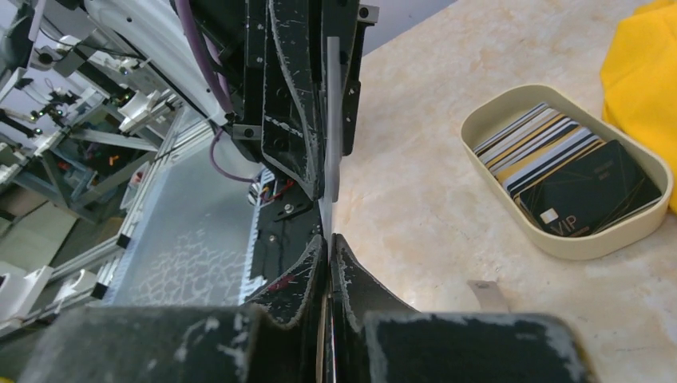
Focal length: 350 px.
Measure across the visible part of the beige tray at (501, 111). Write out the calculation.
Physical size ≈ 19.1 cm
Edge pixels: (471, 114), (646, 235)
Apparent size = √((646 − 471)² + (235 − 114)²) = 213 px
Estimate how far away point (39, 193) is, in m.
3.140
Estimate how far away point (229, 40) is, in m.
0.259
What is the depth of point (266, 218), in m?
0.541
